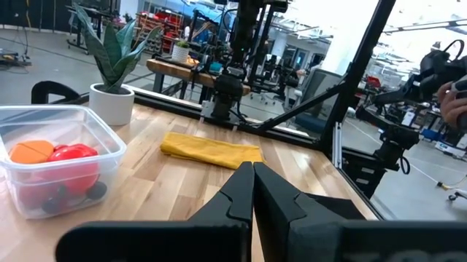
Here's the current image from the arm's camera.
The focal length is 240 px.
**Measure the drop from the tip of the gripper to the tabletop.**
The tool tip's height over the tabletop is 19.0 cm.

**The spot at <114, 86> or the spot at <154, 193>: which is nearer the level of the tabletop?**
The one that's lower is the spot at <154, 193>.

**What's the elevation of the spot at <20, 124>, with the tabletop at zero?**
Relative to the tabletop, the height of the spot at <20, 124> is 5.8 cm.

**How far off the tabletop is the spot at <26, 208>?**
Relative to the tabletop, the height of the spot at <26, 208> is 2.2 cm.

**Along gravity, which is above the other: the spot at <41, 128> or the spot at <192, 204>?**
The one that's higher is the spot at <41, 128>.

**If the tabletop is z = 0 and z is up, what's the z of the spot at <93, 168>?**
Relative to the tabletop, the height of the spot at <93, 168> is 7.1 cm.

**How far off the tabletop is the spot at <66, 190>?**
The spot at <66, 190> is 4.4 cm above the tabletop.

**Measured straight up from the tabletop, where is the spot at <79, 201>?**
Measured up from the tabletop, the spot at <79, 201> is at 1.9 cm.

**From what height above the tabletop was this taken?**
The camera is 24.0 cm above the tabletop.

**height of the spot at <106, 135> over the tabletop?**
Measured up from the tabletop, the spot at <106, 135> is at 7.9 cm.

